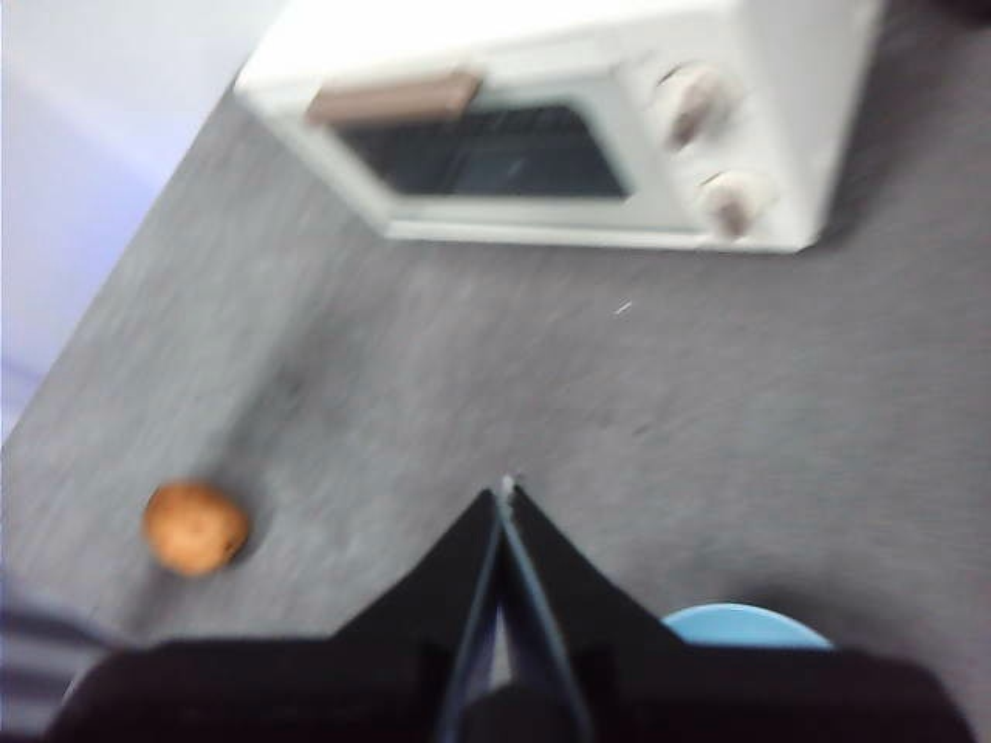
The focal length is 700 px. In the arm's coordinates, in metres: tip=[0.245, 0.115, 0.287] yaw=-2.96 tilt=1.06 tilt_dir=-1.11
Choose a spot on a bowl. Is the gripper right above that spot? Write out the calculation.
Bowl: at (747, 627)
Where the gripper would land: (756, 731)
Error right in the picture ≈ 0.010 m
Error up in the picture ≈ 0.037 m
Picture right, in the arm's axes = (cos(yaw), sin(yaw)) = (cos(-2.96), sin(-2.96)) = (-0.984, -0.181)
Picture up, in the arm's axes = (-sin(yaw), cos(yaw)) = (0.181, -0.984)
Move = error right × picture right + error up × picture up = 0.010 × (-0.984, -0.181) + 0.037 × (0.181, -0.984) = (-0.003, -0.038) m
Goal = tip + move = (0.245, 0.115) + (-0.003, -0.038) = (0.242, 0.077) m
Length of the move = √((-0.003)² + (-0.038)²) = 0.038 m
Lined up (within 0.02 m)? 0.038 ≥ 0.02, so no
